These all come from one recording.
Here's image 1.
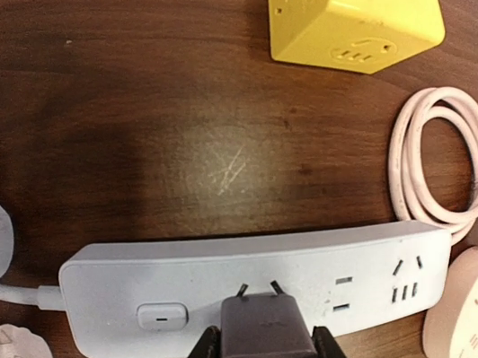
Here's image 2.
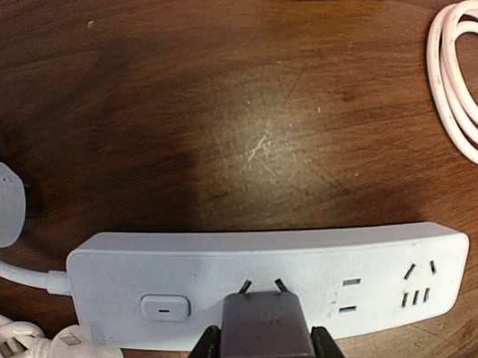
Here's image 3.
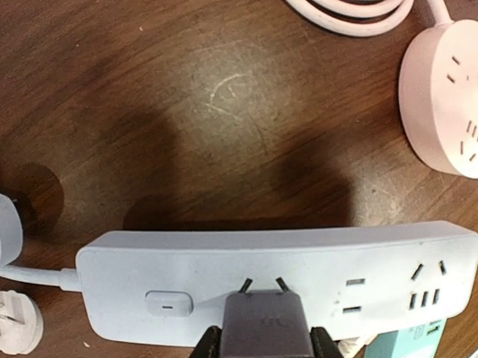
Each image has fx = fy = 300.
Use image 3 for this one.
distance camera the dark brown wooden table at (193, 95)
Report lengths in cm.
13.9 cm

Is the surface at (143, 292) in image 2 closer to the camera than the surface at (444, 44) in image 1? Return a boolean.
true

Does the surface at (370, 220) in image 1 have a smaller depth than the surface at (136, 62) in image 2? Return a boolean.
false

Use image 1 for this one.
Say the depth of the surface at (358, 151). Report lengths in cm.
15.3 cm

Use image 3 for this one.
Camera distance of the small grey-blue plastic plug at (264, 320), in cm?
8.7 cm

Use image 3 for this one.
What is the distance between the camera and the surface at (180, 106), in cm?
13.9 cm

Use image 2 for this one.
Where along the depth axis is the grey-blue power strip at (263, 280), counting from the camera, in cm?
10.4 cm

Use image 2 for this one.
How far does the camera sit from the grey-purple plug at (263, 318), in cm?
8.8 cm

